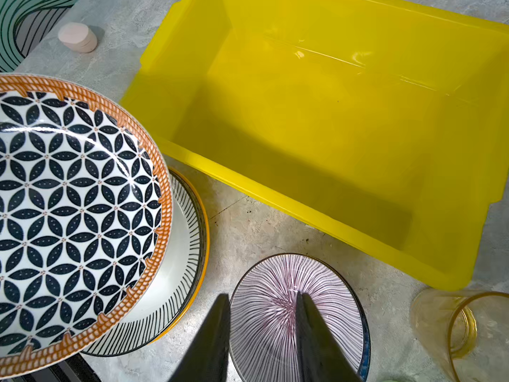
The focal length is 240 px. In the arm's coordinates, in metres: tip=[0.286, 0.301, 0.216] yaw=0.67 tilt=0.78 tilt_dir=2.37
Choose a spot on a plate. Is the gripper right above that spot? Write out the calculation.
Plate: pixel (40, 179)
Going straight down, the gripper lands at: (278, 272)
Gap right in the picture ≈ -0.195 m
Gap up in the picture ≈ 0.073 m
Picture right, in the arm's axes = (cos(yaw), sin(yaw)) = (cos(0.67), sin(0.67)) = (0.784, 0.621)
Picture up, in the arm's axes = (-sin(yaw), cos(yaw)) = (-0.621, 0.784)
Move = gap right × picture right + gap up × picture up = -0.195 × (0.784, 0.621) + 0.073 × (-0.621, 0.784) = (-0.198, -0.064) m
Target = tip + move = (0.286, 0.301) + (-0.198, -0.064) = (0.088, 0.237) m
Distance to move = √((-0.198)² + (-0.064)²) = 0.208 m
Lined up (within 0.02 m)? 0.208 ≥ 0.02, so no
